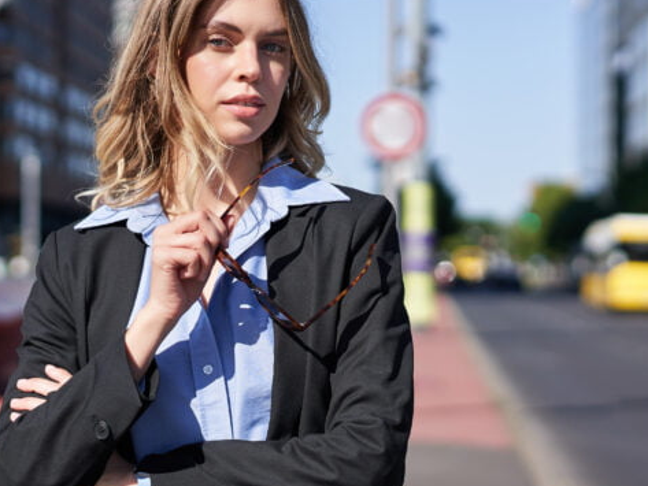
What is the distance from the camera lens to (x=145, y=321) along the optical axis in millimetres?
2227

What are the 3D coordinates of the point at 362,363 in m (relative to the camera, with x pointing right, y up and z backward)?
(0.05, -0.17, -2.34)

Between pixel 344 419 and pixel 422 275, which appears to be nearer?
pixel 344 419

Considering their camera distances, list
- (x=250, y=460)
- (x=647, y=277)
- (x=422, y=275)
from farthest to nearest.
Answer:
1. (x=647, y=277)
2. (x=422, y=275)
3. (x=250, y=460)

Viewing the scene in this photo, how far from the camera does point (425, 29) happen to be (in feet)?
76.8

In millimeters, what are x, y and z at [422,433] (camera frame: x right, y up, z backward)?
(829, -1601, -14368)

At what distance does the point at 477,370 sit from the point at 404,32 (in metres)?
4.79

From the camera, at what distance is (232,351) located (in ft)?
7.73

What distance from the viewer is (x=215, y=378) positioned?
234 centimetres

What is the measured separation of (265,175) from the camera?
246 cm

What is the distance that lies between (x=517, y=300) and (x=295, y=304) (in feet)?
224

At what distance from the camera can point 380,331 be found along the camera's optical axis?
2349mm

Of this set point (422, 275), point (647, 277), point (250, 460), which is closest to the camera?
point (250, 460)

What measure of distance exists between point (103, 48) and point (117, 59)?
1.44 ft

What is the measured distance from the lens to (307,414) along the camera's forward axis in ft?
7.72

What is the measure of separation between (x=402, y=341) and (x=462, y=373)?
1882 cm

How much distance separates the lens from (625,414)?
17.5 metres

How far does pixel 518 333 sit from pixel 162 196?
35.4 metres

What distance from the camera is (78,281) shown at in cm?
240

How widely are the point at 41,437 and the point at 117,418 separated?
0.12 metres

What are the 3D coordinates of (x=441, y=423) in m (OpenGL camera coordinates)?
(1.05, -1.61, -15.22)

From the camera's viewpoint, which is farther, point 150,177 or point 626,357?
point 626,357

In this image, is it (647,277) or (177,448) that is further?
(647,277)
